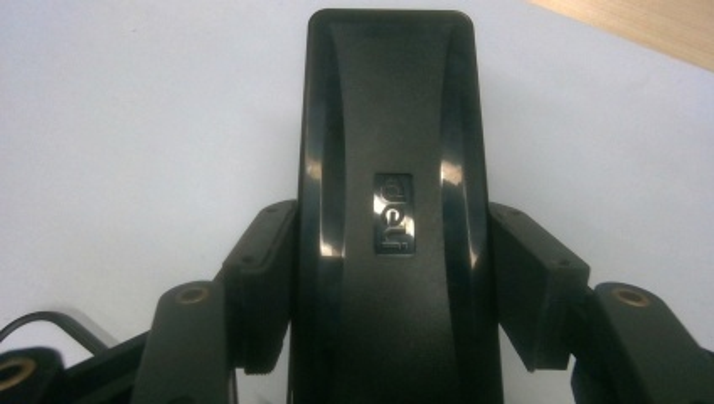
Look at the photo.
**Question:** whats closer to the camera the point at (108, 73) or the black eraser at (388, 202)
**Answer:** The black eraser at (388, 202)

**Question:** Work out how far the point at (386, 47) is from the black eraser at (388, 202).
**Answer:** Approx. 4.1 cm

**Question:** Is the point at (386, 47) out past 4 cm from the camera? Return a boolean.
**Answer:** True

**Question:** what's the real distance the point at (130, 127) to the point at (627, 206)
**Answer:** Approx. 22.8 cm

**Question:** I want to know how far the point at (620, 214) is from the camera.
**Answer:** Approx. 14.8 cm

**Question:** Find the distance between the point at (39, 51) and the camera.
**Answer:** Approx. 20.0 cm

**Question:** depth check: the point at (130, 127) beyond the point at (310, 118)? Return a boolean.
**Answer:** True

